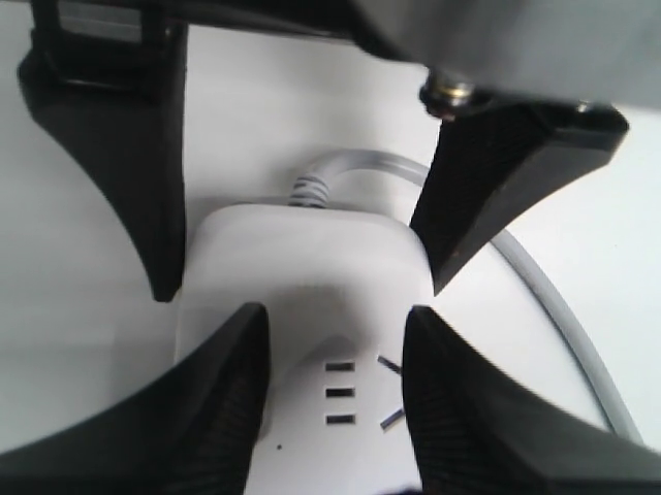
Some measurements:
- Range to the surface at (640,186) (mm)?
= 216
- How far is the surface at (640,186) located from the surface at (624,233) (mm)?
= 25
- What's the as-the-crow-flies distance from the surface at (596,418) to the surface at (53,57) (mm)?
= 195
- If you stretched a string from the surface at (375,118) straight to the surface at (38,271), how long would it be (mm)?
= 125
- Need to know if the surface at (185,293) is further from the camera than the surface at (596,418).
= No
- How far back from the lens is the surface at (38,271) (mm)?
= 146
